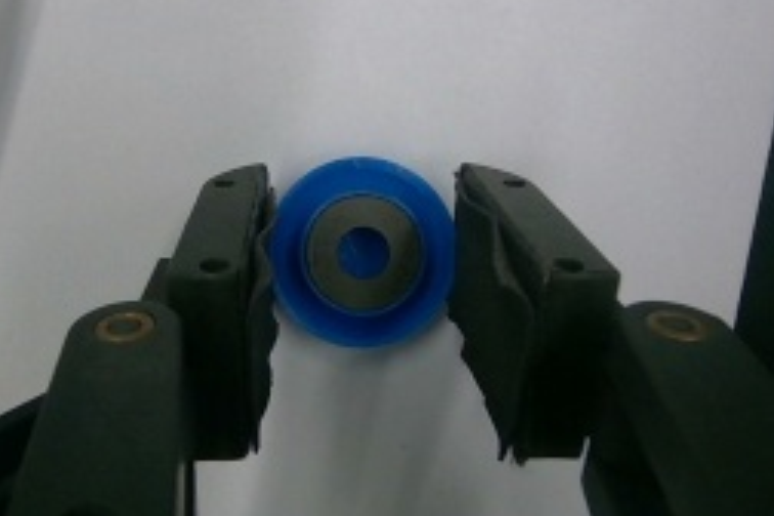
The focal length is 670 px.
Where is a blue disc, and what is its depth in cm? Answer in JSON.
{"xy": [360, 244], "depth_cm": 9.7}
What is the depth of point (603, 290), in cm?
6.1
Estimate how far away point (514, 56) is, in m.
0.11
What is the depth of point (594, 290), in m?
0.06
